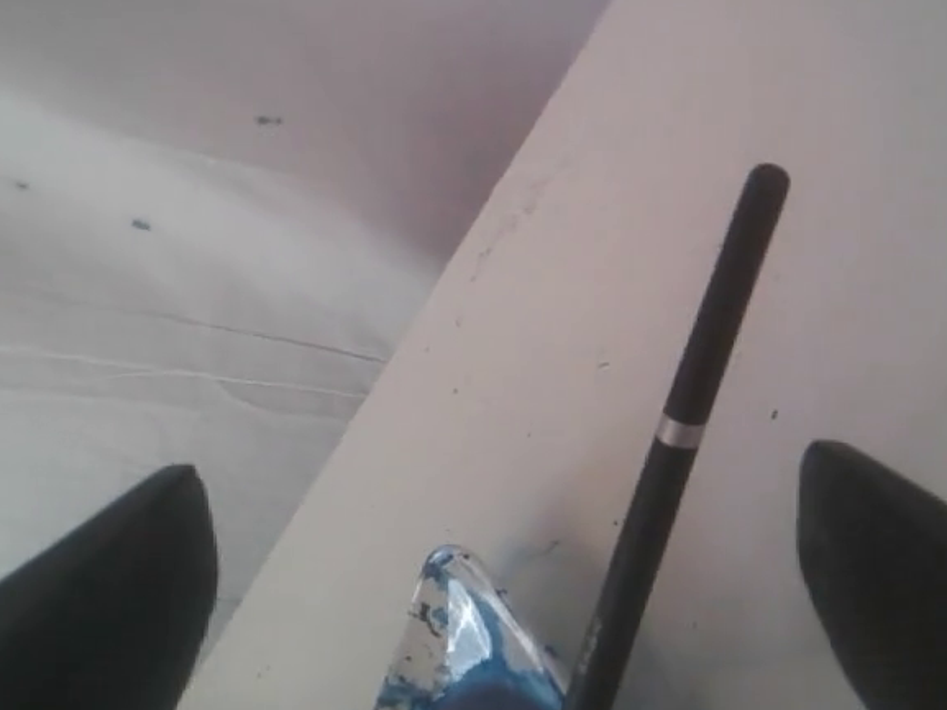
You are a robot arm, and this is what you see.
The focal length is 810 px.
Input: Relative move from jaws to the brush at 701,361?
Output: right 43 mm, then up 4 mm, then forward 49 mm
